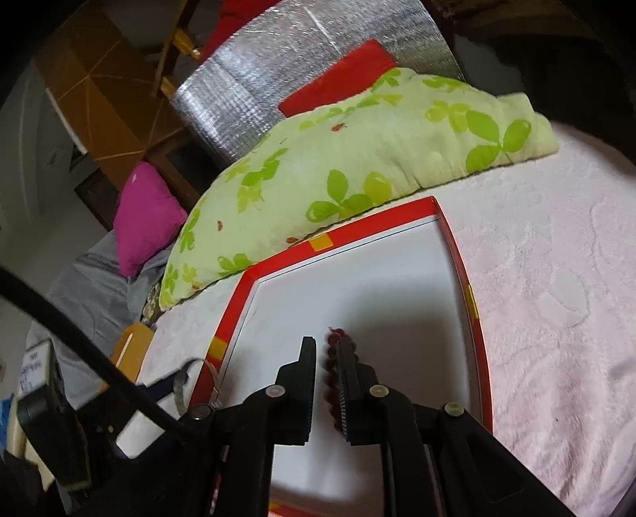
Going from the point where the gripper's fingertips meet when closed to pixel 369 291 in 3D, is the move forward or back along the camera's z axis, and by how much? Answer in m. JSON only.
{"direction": "forward", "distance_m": 0.090}

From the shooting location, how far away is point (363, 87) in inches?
21.80

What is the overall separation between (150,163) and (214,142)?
290mm

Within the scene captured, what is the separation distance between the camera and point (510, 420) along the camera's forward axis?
9.6 cm

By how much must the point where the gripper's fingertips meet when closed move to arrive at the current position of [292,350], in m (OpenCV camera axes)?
(-0.030, 0.030, 0.095)

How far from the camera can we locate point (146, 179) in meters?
0.686

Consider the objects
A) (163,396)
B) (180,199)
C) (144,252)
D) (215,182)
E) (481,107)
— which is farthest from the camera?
(180,199)

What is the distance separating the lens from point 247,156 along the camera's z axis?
495mm

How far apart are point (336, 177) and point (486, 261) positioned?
0.666 ft

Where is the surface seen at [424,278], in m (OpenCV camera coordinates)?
(0.086, -0.001, 0.193)

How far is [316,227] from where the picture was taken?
33.4 cm

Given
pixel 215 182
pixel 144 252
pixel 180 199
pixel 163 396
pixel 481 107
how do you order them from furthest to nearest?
1. pixel 180 199
2. pixel 144 252
3. pixel 215 182
4. pixel 481 107
5. pixel 163 396

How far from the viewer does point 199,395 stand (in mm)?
227

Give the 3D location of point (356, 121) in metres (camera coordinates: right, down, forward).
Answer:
(0.044, -0.205, 0.266)

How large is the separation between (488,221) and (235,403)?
0.312 meters

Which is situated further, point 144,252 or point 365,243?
point 144,252

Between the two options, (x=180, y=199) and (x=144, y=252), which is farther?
(x=180, y=199)

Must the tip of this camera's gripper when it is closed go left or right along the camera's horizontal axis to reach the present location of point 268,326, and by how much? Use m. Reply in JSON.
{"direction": "left", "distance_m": 0.063}

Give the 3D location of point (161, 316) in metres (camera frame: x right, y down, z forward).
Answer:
(-0.475, 0.108, 0.607)

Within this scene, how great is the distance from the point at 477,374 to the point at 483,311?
0.170 ft

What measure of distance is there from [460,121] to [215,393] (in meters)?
0.427

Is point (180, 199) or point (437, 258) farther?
point (180, 199)

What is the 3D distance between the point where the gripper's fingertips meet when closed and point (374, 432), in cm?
6.7

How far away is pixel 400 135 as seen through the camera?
243mm

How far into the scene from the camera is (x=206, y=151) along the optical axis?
887 mm

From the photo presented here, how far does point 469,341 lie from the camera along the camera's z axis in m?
0.139

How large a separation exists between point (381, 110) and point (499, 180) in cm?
17.3
